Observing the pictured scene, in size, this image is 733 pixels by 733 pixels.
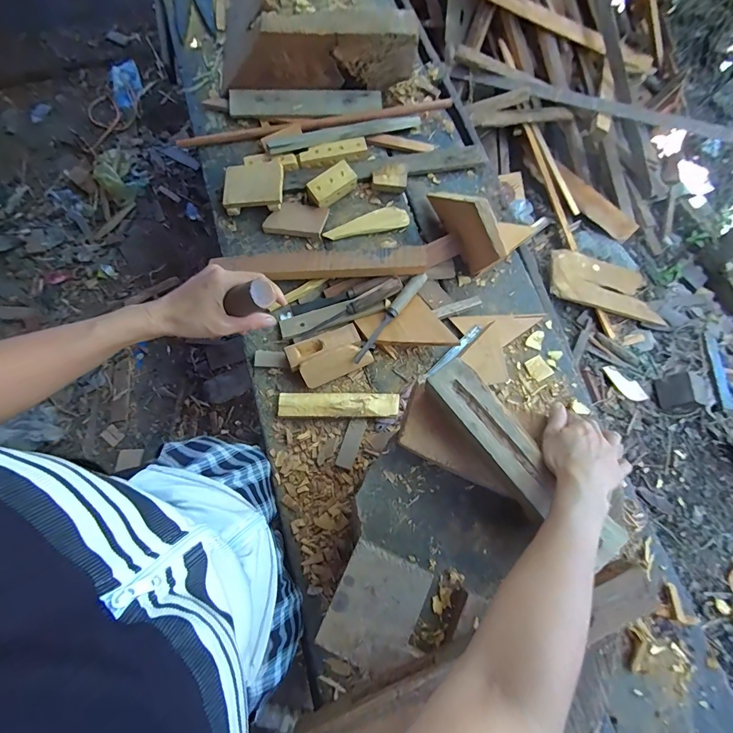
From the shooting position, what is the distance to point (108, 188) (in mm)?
1551

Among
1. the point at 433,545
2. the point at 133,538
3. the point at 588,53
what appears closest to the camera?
the point at 133,538

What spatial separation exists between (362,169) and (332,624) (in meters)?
0.895

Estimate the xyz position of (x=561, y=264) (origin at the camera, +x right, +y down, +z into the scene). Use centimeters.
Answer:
(71.6, -37.4, 136.9)

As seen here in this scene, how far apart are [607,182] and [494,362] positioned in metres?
1.311

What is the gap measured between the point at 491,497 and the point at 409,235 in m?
0.595

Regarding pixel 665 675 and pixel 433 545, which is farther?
pixel 665 675

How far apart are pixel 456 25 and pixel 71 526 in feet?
6.203

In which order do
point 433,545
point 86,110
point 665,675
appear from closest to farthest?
point 433,545, point 665,675, point 86,110

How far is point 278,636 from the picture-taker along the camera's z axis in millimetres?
421

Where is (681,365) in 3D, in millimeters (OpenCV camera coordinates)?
(1149, -4, 1365)

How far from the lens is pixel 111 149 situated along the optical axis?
5.238 ft

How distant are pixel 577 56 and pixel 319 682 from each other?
2.103 meters

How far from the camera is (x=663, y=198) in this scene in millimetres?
1498

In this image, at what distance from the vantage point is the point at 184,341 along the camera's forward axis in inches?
54.68

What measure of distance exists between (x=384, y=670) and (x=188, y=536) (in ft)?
1.115

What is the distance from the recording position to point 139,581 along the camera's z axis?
21.3cm

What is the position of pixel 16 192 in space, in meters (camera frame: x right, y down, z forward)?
(-1.460, -0.726, 1.560)

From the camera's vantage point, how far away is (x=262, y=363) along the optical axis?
30.14 inches

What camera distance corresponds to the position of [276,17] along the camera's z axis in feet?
2.716

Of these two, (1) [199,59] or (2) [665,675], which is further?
(1) [199,59]

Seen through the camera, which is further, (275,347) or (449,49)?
(449,49)

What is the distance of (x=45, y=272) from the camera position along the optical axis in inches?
57.61
